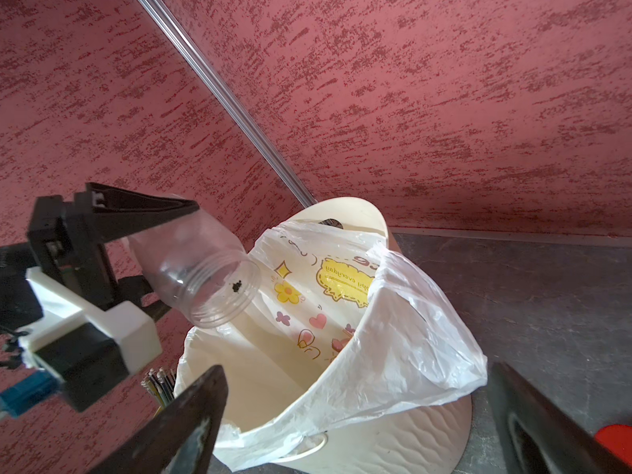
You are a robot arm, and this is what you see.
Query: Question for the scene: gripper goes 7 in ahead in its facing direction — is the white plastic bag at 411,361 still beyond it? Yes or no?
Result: no
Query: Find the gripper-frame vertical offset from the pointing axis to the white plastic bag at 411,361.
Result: down by 3.1 in
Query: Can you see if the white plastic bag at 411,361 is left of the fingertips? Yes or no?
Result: no
